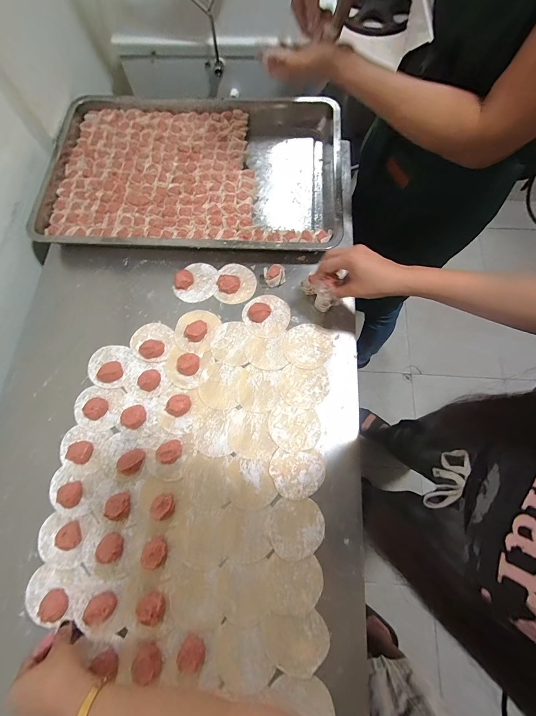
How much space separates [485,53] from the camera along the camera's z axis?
1.246ft

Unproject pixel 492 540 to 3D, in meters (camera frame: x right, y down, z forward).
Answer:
(0.146, 0.119, 0.196)

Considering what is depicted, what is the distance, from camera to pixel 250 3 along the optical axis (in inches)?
24.29

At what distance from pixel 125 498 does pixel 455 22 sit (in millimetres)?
818

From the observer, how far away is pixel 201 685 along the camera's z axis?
37.8 cm

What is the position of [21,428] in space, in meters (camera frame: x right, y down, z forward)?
(-0.402, 0.115, 0.484)

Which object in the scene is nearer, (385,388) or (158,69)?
(158,69)

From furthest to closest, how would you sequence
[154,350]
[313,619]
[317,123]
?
[317,123] → [154,350] → [313,619]

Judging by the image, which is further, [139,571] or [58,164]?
[58,164]

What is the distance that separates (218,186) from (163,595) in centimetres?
69.0

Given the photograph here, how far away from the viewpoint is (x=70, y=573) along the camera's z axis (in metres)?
0.417

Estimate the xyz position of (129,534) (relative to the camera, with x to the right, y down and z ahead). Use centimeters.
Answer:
(-20.1, 25.6, 43.3)

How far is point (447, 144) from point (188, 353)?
497 mm

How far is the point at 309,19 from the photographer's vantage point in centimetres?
41.6

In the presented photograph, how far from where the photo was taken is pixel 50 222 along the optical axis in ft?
1.867

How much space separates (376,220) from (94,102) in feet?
2.454

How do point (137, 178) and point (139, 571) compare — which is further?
point (137, 178)

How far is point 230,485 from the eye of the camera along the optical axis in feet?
1.485

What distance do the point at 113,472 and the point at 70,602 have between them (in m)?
0.168

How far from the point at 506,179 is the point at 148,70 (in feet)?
2.688

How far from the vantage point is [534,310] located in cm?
34.2

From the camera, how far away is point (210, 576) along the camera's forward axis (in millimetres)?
418

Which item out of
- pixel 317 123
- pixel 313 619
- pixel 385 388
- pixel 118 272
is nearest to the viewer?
pixel 313 619
